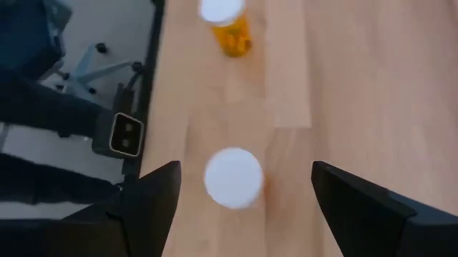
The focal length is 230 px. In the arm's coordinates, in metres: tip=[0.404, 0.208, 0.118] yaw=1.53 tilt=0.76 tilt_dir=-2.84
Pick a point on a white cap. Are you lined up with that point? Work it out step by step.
White cap: pixel (234, 177)
Where the gripper would land if it went straight down: (277, 191)
Offset right in the picture ≈ -0.024 m
Offset up in the picture ≈ 0.006 m
Picture right, in the arm's axes = (cos(yaw), sin(yaw)) = (cos(1.53), sin(1.53)) = (0.041, 0.999)
Picture up, in the arm's axes = (-sin(yaw), cos(yaw)) = (-0.999, 0.041)
Move = offset right × picture right + offset up × picture up = -0.024 × (0.041, 0.999) + 0.006 × (-0.999, 0.041) = (-0.007, -0.024) m
Goal = tip + move = (0.404, 0.208) + (-0.007, -0.024) = (0.397, 0.184) m
Distance to move = √((-0.007)² + (-0.024)²) = 0.025 m
Lined up (within 0.02 m)? 0.025 ≥ 0.02, so no
